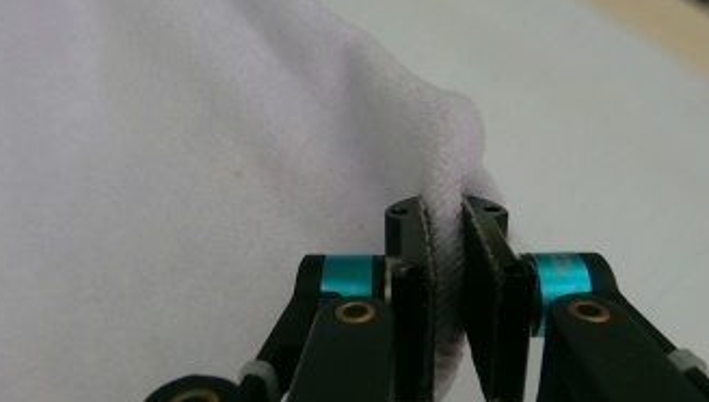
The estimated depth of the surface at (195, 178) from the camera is 19.7 cm.
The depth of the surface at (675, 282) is 16.2 cm.
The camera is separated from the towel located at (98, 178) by 20.0 cm.
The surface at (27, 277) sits 17.9 cm from the camera.
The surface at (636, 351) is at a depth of 5.8 cm.
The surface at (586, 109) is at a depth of 20.7 cm.
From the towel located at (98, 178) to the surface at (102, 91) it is 4.9 cm.
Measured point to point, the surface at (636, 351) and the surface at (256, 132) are 17.3 cm apart.
